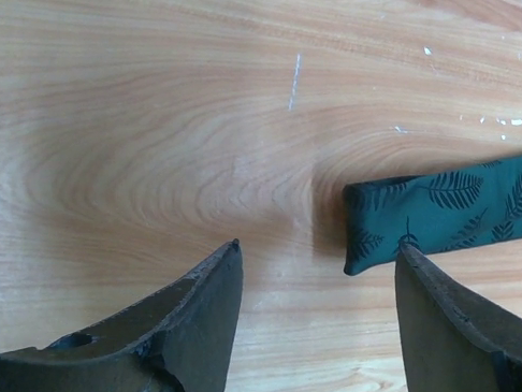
- gripper approach distance the teal fern-printed fabric necktie at [515, 198] (centimeters): 6.9
- L/R of the teal fern-printed fabric necktie at [515, 198] w.r.t. gripper: right
